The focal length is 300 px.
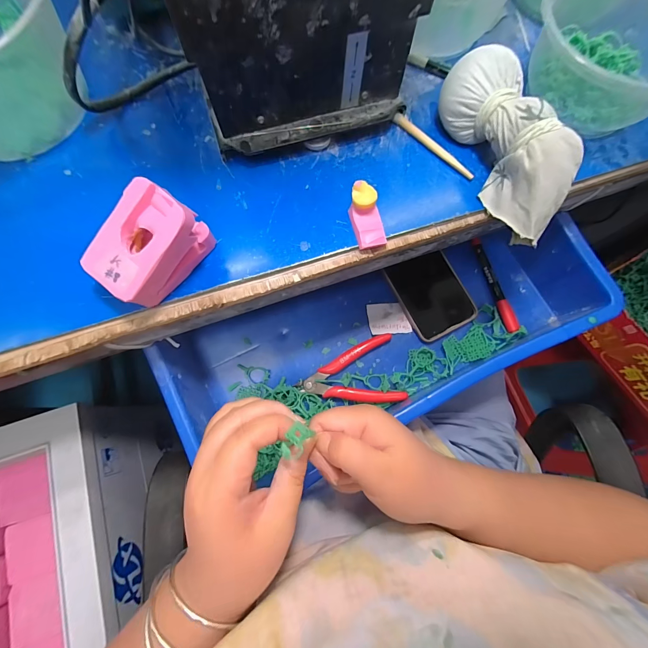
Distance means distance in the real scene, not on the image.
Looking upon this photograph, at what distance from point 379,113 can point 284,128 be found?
79mm

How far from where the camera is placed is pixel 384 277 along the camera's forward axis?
0.363 meters

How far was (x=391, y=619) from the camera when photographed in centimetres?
15.3

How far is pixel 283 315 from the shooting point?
35.7 cm

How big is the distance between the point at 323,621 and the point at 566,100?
1.353ft

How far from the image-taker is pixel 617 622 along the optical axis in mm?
146

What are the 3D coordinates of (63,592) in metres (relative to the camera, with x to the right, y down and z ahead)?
(-0.258, 0.267, 0.299)

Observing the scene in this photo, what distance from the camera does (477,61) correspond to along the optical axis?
0.221 meters

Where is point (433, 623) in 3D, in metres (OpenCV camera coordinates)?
(0.054, 0.146, 0.147)

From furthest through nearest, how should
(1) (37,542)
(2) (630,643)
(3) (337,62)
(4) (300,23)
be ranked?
(1) (37,542) → (3) (337,62) → (4) (300,23) → (2) (630,643)

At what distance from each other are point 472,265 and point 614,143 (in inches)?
6.23

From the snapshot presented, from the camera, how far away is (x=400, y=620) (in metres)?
0.152

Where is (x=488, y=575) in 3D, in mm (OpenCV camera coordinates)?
(91, 139, 166)

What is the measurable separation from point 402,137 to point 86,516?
0.483m

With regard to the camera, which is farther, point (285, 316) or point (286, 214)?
point (285, 316)

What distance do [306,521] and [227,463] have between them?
4.87 inches

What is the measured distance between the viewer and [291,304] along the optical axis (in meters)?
0.360

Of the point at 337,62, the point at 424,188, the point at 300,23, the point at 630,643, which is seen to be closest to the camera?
the point at 630,643

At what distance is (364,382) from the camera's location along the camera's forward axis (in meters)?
0.344

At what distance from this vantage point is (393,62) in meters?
0.223

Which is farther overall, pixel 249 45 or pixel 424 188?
pixel 424 188

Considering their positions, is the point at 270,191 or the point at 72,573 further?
the point at 72,573
